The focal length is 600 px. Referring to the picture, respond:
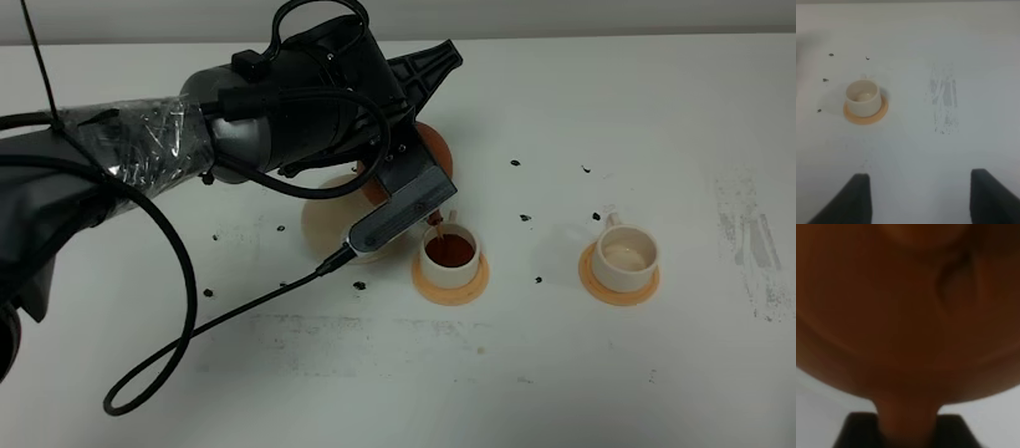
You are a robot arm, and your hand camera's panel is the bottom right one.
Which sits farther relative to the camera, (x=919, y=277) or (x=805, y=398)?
(x=805, y=398)

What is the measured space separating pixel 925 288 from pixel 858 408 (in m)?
0.330

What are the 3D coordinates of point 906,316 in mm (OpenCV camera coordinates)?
(0, -3, 94)

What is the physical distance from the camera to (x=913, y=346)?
9.6cm

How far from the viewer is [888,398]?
0.101m

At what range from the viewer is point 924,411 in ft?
0.333

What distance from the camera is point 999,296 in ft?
0.307

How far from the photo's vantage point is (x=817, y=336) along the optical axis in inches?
3.81

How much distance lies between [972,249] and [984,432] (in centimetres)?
32.4

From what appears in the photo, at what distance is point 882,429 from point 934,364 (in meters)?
0.015

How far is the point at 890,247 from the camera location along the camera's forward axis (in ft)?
0.293

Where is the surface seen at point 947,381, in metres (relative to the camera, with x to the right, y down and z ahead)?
(0.007, 0.007, 0.099)

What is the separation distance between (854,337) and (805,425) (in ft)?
1.039

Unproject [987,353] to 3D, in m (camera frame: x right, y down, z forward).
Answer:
(0.013, 0.003, 0.097)

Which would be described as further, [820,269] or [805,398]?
[805,398]

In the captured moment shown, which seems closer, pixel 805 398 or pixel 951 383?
pixel 951 383

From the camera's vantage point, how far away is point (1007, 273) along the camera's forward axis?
92 mm

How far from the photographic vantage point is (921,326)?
9.5 centimetres

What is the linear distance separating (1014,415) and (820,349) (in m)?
0.286

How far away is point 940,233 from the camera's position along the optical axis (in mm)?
86

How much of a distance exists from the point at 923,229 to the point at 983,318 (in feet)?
0.061
